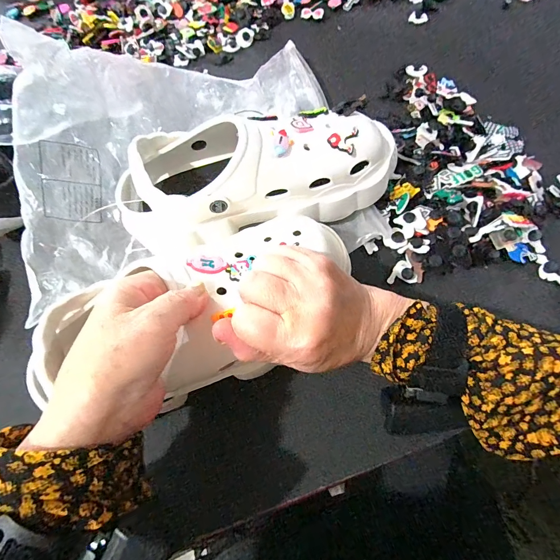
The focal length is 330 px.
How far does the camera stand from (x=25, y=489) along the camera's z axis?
0.150 metres

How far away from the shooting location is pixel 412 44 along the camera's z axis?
0.484m

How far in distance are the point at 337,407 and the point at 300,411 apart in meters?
0.032

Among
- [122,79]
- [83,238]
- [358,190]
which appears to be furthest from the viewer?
[122,79]

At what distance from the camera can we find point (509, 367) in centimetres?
21.3

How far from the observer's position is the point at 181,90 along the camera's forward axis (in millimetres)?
433

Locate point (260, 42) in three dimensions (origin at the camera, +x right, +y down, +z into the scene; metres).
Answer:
(-0.030, -0.367, 0.510)

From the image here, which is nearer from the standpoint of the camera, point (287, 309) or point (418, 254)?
point (287, 309)

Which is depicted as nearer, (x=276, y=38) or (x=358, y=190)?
(x=358, y=190)

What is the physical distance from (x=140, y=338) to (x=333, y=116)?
0.849 ft

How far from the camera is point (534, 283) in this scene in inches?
12.57

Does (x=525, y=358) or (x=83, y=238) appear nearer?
(x=525, y=358)

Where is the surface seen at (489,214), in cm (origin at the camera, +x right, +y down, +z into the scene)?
(21.1, -6.6, 33.1)

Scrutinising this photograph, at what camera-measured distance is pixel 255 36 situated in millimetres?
511

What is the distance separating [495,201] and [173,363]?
0.350 m

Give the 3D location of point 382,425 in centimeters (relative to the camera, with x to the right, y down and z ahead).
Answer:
(8.8, 12.5, 28.3)

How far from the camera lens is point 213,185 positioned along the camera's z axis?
0.276m

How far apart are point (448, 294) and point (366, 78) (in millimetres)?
338

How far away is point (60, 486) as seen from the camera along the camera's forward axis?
0.158 metres

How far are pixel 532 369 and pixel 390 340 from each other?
0.089 metres

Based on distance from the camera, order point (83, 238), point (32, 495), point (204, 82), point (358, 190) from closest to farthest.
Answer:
1. point (32, 495)
2. point (358, 190)
3. point (83, 238)
4. point (204, 82)

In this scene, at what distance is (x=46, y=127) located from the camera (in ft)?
1.108

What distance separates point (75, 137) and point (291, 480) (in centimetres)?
39.7
